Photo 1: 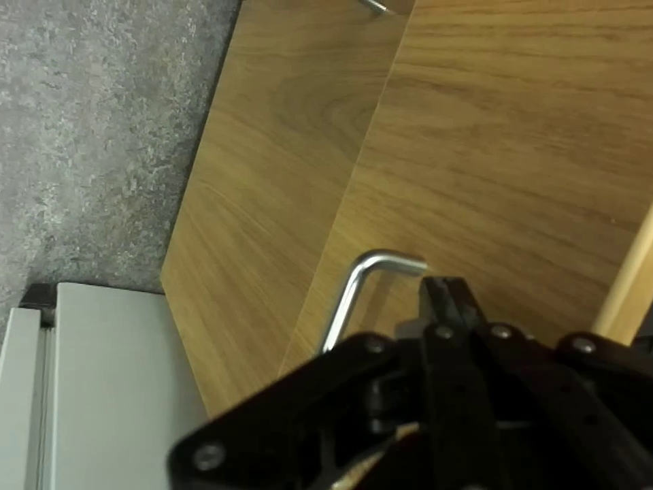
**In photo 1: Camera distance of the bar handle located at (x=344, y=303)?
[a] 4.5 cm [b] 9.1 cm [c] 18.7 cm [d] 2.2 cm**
[c]

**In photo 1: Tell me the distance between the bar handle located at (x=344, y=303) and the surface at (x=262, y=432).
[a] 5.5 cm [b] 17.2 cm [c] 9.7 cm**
[c]

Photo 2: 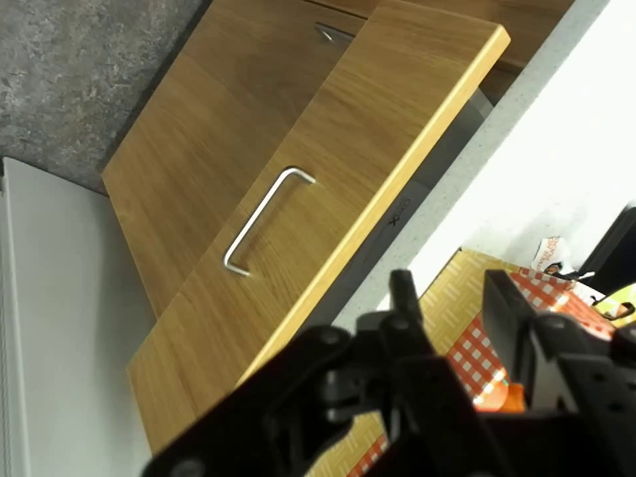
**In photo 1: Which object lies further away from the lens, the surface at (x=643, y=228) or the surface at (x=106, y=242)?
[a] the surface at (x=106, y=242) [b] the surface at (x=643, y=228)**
[a]

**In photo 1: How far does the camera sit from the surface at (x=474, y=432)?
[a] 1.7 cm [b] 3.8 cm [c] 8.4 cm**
[c]

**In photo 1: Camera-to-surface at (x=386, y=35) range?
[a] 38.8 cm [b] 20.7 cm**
[a]

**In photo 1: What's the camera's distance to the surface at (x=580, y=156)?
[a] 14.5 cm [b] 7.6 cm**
[a]

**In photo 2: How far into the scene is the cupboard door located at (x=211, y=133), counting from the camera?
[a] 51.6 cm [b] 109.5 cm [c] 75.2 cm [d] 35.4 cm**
[c]

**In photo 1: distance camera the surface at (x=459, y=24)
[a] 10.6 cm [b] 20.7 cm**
[b]

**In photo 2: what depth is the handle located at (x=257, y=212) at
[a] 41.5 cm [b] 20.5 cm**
[a]

